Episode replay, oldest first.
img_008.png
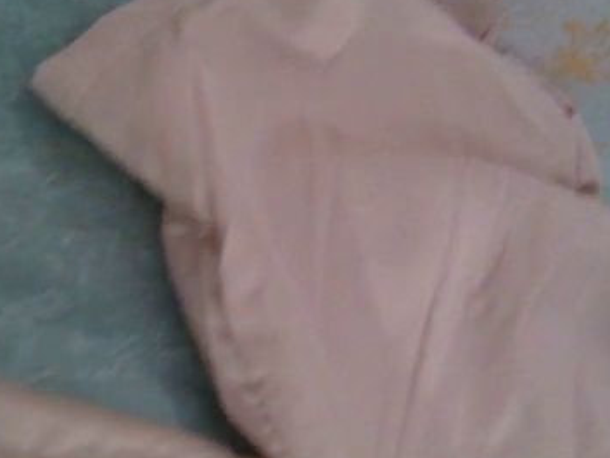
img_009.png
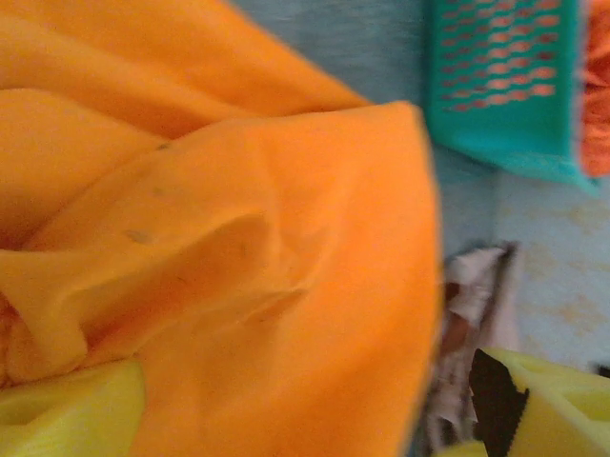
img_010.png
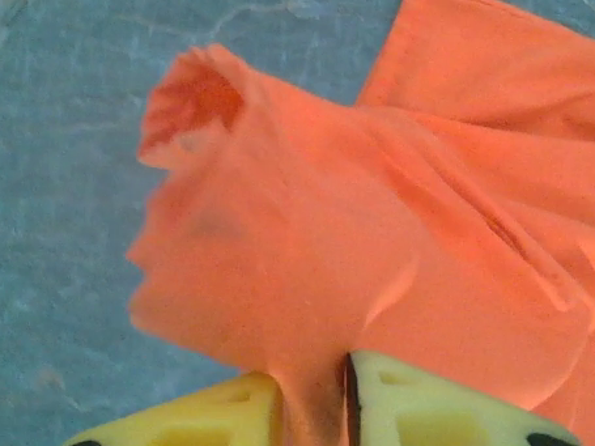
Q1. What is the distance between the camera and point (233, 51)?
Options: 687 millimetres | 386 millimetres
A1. 386 millimetres

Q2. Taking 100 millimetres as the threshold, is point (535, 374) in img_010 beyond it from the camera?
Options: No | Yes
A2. Yes

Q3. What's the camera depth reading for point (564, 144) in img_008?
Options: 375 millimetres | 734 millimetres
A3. 375 millimetres

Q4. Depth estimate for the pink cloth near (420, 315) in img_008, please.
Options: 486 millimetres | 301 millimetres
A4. 301 millimetres

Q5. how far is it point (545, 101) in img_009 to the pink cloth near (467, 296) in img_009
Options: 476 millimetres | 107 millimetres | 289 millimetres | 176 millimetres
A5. 176 millimetres

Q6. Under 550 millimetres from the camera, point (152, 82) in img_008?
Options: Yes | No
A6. Yes

